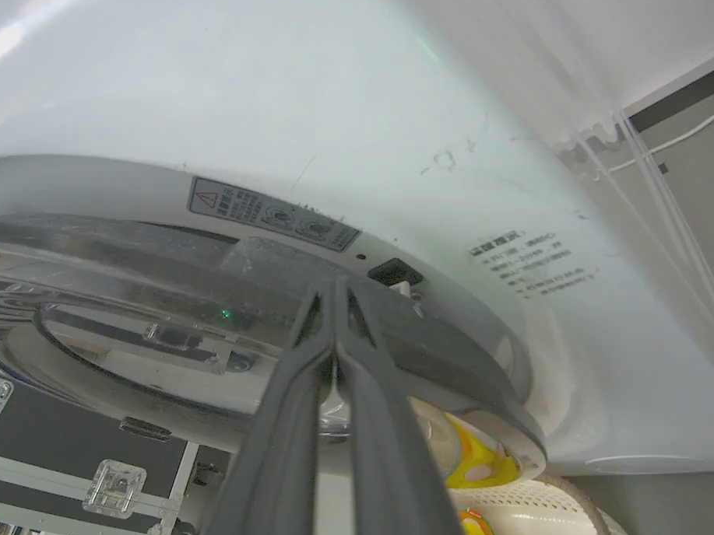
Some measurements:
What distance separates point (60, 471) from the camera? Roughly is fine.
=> About 74 centimetres
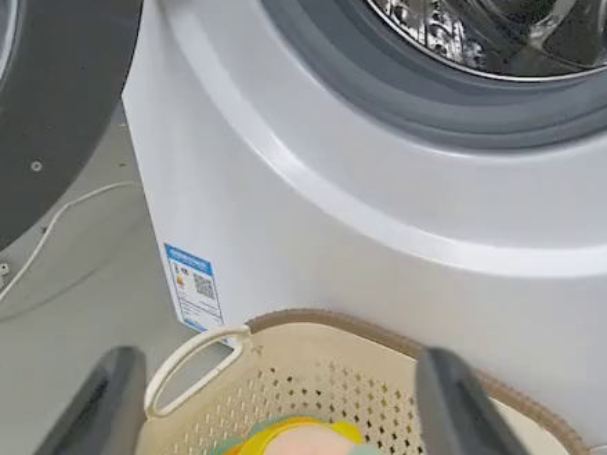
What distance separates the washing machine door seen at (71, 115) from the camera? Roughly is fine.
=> About 50 centimetres
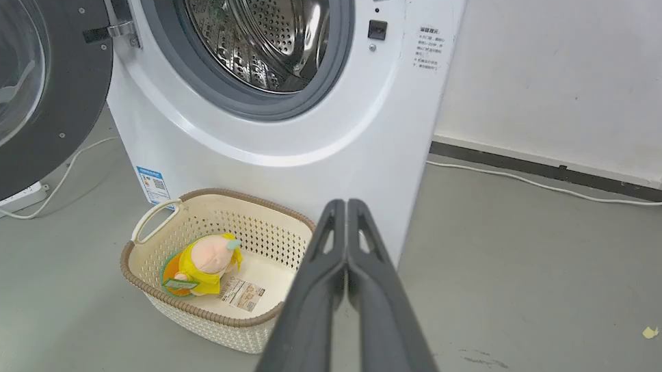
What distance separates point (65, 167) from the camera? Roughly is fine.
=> About 98 centimetres
